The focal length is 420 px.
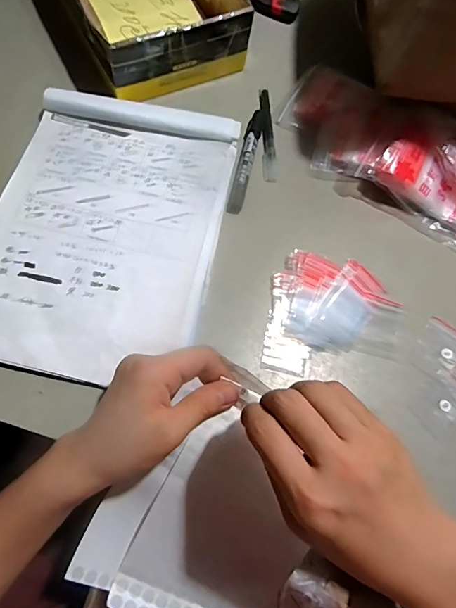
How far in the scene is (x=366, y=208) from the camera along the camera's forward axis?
0.460 m

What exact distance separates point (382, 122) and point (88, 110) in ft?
1.064

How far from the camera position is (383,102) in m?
0.473

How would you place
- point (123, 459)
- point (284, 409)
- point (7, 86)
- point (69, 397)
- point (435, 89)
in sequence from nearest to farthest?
point (284, 409) < point (123, 459) < point (69, 397) < point (435, 89) < point (7, 86)

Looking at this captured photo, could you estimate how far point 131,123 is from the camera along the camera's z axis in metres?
0.458

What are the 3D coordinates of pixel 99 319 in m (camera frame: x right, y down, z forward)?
(-0.117, 0.014, 0.369)

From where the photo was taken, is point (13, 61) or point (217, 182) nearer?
point (217, 182)

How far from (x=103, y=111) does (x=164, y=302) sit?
0.239 metres

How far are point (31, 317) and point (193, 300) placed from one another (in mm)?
148

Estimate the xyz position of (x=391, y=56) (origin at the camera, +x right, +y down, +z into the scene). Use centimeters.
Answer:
(15.0, -22.9, 39.5)

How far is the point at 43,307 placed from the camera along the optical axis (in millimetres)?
367

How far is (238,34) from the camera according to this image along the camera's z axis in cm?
46.9

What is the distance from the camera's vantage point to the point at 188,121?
46.0 cm

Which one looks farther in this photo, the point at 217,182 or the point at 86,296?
the point at 217,182

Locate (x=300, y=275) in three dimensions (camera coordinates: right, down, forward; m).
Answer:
(0.068, -0.028, 0.407)

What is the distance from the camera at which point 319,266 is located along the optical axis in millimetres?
411

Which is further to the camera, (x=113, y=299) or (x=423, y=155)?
(x=423, y=155)

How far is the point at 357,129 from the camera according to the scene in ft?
1.532

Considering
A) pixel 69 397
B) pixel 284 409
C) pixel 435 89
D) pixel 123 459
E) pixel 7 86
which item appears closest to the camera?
pixel 284 409

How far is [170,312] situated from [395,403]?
0.216 m

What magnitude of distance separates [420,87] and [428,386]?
0.287 m

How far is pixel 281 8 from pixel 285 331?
17.64 inches

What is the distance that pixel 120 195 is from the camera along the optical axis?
1.382ft
